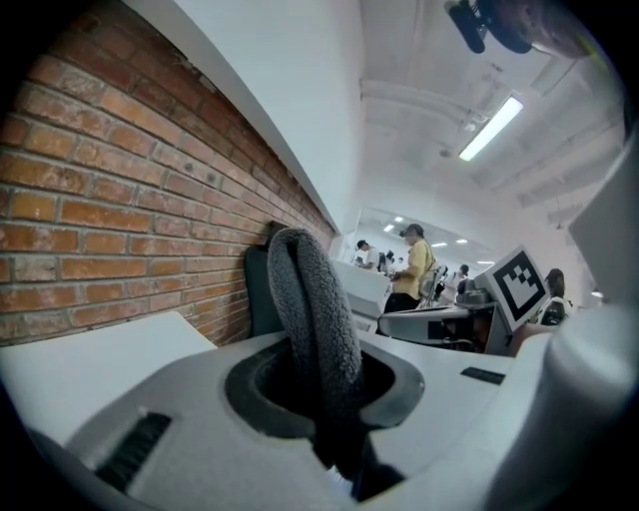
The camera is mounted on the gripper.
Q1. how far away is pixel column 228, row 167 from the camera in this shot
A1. 43.6 cm

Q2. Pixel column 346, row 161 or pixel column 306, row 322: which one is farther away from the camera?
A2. pixel column 346, row 161

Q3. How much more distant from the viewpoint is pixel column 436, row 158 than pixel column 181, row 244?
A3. 165.2 cm

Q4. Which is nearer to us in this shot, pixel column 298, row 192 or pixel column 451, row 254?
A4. pixel column 298, row 192

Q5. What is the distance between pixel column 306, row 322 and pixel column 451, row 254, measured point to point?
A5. 585.2 cm

